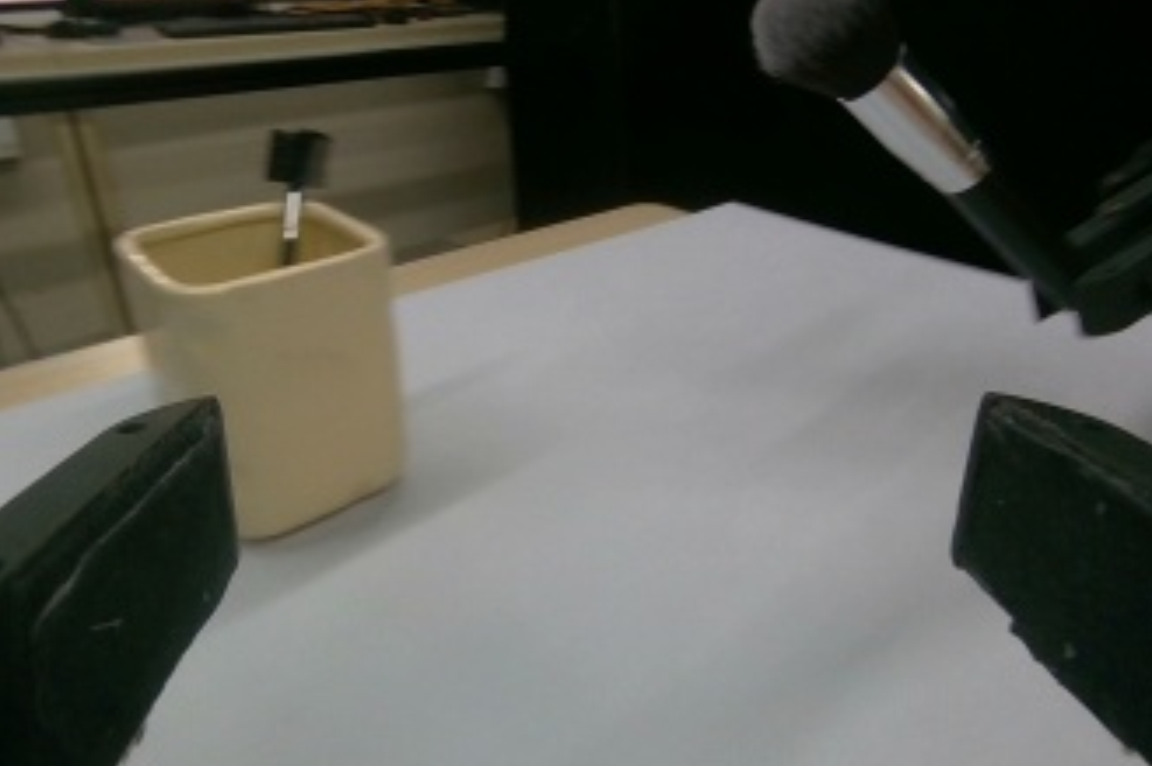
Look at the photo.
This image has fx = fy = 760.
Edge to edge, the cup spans 87 mm.
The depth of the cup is 254 mm.
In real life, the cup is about 129 mm long.
